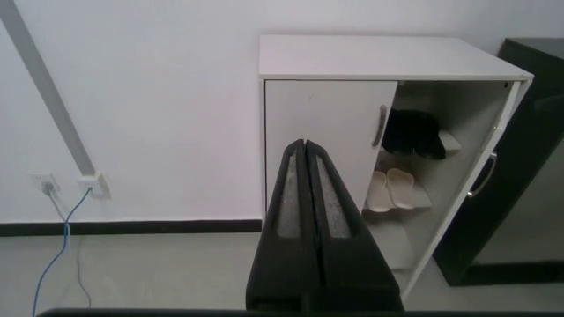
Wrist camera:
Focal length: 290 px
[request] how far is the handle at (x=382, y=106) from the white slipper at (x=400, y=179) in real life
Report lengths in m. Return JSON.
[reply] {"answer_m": 0.381}
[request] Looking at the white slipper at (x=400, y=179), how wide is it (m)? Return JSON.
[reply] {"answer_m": 0.067}
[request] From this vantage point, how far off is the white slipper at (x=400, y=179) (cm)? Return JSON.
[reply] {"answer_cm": 81.4}
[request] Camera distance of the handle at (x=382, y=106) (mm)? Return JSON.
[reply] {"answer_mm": 499}
